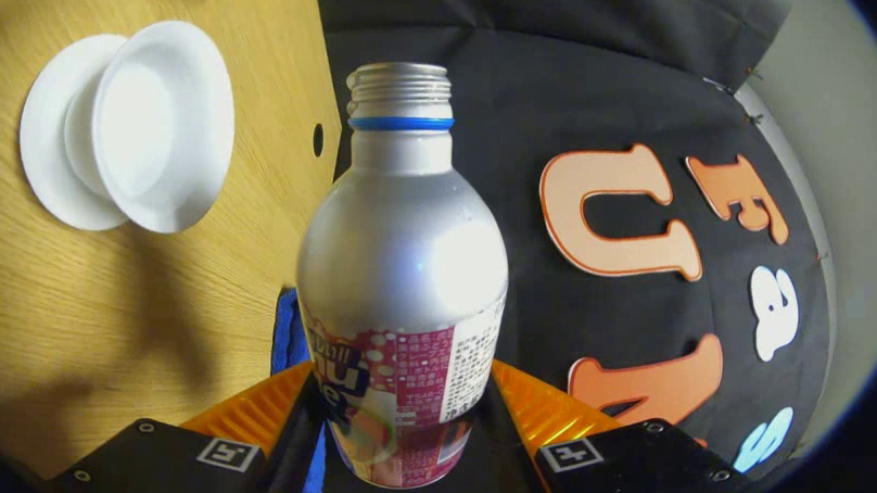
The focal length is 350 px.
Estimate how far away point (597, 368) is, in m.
0.399
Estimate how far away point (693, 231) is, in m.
0.487
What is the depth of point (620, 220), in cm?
51.5
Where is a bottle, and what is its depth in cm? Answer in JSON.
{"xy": [402, 254], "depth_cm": 8.1}
